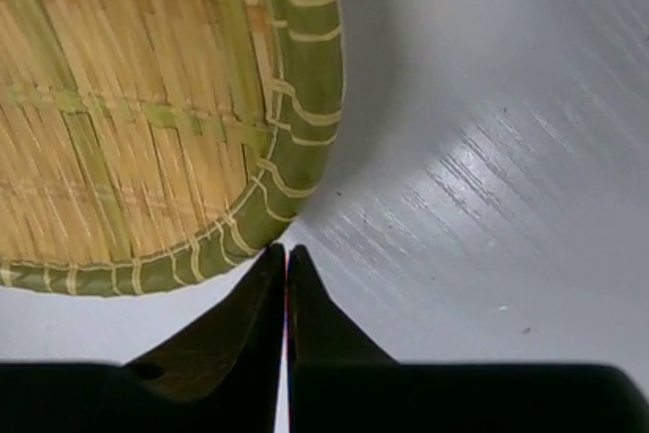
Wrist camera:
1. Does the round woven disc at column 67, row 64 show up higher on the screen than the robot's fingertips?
yes
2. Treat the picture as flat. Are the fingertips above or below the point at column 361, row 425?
above
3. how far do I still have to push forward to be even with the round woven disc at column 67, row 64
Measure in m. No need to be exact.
0.02
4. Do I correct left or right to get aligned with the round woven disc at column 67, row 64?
left
